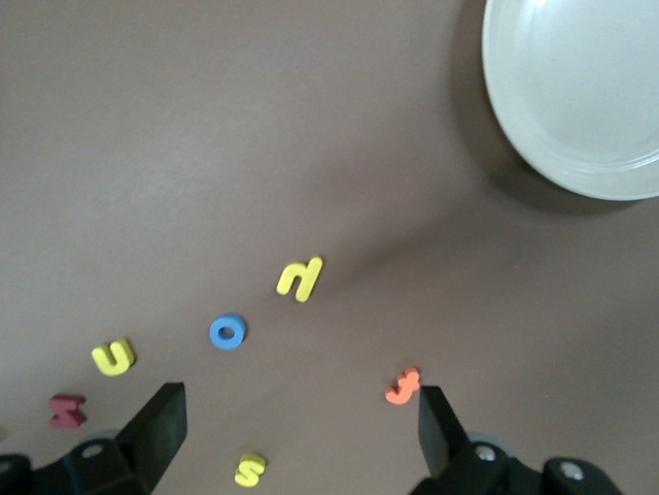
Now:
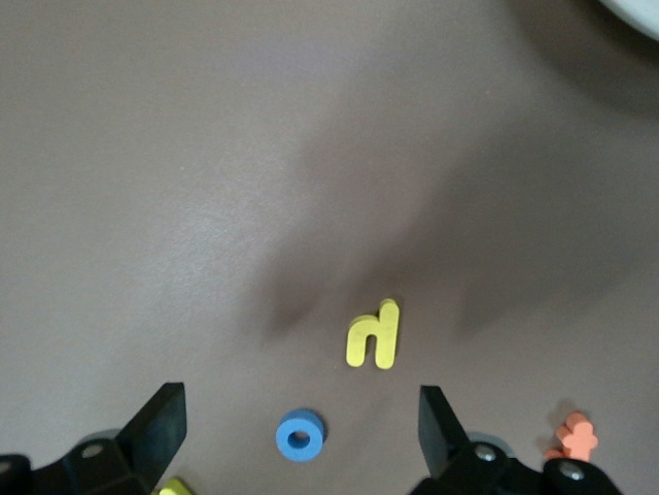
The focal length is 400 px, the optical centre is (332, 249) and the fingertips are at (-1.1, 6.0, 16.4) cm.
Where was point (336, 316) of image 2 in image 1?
[278, 257]
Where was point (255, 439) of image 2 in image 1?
[194, 326]
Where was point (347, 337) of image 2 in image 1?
[282, 272]
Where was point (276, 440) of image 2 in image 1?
[209, 330]
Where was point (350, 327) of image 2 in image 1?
[286, 266]
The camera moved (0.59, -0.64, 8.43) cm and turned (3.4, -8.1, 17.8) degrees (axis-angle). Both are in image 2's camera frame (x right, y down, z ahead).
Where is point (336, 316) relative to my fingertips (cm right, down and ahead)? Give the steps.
Match in image 1: (278, 257)
Lens distortion: small
With the camera's turn undone = (278, 257) rotated by (-3.4, 8.1, -17.8) degrees = (343, 288)
Disparity in y = 288 - 316 = -28 px
Pixels from centre = 288 - 249 = 39 px
Depth = (focal length · move down - pixels from centre · move ahead) / disparity = (400 · (-0.64) - 39 · 8.43) / (-28) = (-256 - 328.77) / (-28) = -584.77 / (-28) = 20.9 cm
Right of the camera = (x - centre x) · depth / focal length = (336 - 332) · 20.9 / 400 = 0.2 cm
Down from the camera = (y - centre y) · depth / focal length = (316 - 249) · 20.9 / 400 = 3.5 cm
Offset = (right, down, depth) - fingertips = (0.2, 3.5, 20.9) - (-1.1, 6.0, 16.4) = (1.3, -2.5, 4.5) cm
Between the fingers? no
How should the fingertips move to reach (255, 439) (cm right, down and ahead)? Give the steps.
Match in image 1: (194, 326)
Lens distortion: small
With the camera's turn undone = (194, 326) rotated by (-3.4, 8.1, -17.8) degrees = (285, 377)
Disparity in y = 377 - 439 = -62 px
Pixels from centre = 377 - 249 = 128 px
Depth = (focal length · move down - pixels from centre · move ahead) / disparity = (400 · (-0.64) - 128 · 8.43) / (-62) = (-256 - 1079.04) / (-62) = -1335.04 / (-62) = 21.5 cm
Right of the camera = (x - centre x) · depth / focal length = (255 - 332) · 21.5 / 400 = -4.1 cm
Down from the camera = (y - centre y) · depth / focal length = (439 - 249) · 21.5 / 400 = 10.2 cm
Offset = (right, down, depth) - fingertips = (-4.1, 10.2, 21.5) - (-1.1, 6.0, 16.4) = (-3.0, 4.2, 5.1) cm
Between the fingers? no
